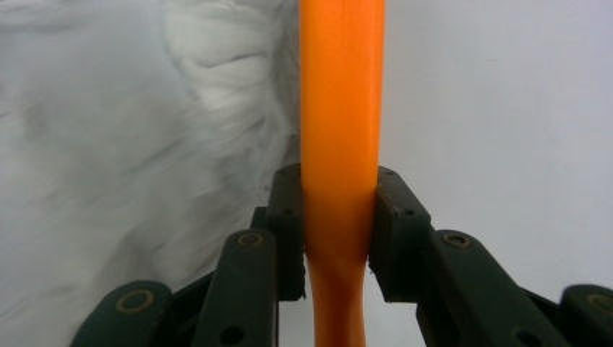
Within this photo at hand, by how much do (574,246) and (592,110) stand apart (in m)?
0.080

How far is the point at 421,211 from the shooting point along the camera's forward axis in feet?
0.253

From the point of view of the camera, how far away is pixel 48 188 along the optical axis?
0.129 metres

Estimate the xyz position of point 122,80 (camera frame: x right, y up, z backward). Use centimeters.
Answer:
(-7.9, 4.0, -13.5)

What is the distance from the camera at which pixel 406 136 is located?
15.8cm

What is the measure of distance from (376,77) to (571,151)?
164 millimetres

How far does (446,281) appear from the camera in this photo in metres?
0.062

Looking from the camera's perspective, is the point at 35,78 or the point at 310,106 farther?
the point at 35,78

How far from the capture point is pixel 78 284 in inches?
5.49

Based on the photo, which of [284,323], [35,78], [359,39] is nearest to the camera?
[359,39]

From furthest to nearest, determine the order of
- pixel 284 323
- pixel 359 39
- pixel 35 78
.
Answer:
pixel 284 323
pixel 35 78
pixel 359 39

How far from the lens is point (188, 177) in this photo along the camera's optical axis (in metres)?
0.143

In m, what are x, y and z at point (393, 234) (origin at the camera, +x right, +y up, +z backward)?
(0.021, -0.015, -0.076)

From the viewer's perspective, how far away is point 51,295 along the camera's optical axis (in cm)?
13.7

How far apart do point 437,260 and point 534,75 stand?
6.12 inches

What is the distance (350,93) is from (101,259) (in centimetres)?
13.3

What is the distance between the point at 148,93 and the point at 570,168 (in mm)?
226

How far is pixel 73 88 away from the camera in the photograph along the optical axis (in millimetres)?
132

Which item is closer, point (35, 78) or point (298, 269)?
point (298, 269)

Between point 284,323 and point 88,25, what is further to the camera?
point 284,323

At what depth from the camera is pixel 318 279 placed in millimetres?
95

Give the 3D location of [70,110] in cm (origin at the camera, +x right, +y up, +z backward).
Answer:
(-10.0, 2.6, -13.2)

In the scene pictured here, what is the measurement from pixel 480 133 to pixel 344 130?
0.385ft
